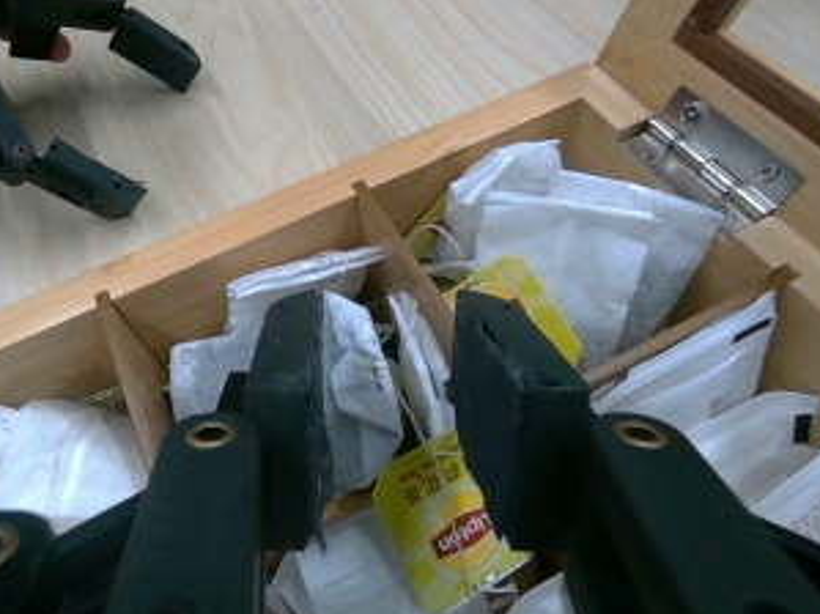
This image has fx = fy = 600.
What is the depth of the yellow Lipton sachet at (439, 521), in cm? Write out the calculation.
Actual span ≈ 3.0 cm
Endpoints: (404, 458), (476, 587)
Span in pixels = √((476 − 404)² + (587 − 458)²) = 148 px
Distance = focal length × actual span / span in pixels = 600 × 3.0 / 148 = 12.2 cm
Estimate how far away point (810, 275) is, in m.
0.128
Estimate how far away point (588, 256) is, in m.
0.143
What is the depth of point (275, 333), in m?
0.085
